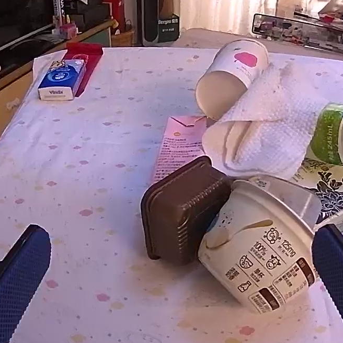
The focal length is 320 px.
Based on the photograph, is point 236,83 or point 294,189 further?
point 236,83

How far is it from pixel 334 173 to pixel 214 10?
9.250 feet

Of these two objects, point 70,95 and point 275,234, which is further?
point 70,95

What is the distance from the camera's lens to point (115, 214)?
10.99 inches

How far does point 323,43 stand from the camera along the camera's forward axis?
7.304ft

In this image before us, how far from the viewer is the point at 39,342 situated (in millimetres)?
188

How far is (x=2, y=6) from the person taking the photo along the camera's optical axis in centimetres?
142.9

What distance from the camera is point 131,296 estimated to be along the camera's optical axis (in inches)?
8.65

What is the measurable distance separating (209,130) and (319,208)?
0.11 m

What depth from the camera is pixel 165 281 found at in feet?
0.76

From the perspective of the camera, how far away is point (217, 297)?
22.0cm

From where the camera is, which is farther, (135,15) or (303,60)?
(135,15)

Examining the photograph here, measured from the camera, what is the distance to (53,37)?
1691 mm

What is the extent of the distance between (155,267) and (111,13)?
2.32m

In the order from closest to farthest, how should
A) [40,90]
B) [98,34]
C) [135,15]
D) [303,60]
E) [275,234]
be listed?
[275,234] → [40,90] → [303,60] → [98,34] → [135,15]

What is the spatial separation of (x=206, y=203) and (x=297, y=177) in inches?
4.29

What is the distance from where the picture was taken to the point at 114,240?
0.26 meters

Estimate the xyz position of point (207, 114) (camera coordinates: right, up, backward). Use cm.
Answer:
(3.5, 5.5, -30.8)

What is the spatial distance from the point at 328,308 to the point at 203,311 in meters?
0.09

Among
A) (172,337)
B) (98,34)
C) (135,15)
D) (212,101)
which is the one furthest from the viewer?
(135,15)

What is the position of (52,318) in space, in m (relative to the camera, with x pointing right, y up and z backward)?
(-0.085, -0.107, -0.203)

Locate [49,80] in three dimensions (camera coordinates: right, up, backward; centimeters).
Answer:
(-17.9, 13.1, -43.4)

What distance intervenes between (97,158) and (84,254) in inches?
4.75
